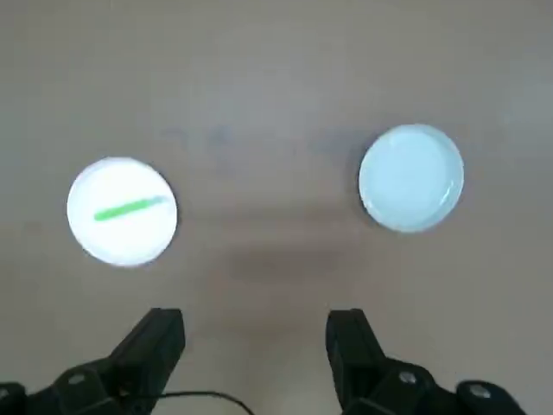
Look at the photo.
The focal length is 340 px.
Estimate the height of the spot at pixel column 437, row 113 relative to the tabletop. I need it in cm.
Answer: 0.0 centimetres
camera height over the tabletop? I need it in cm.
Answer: 58.2 centimetres
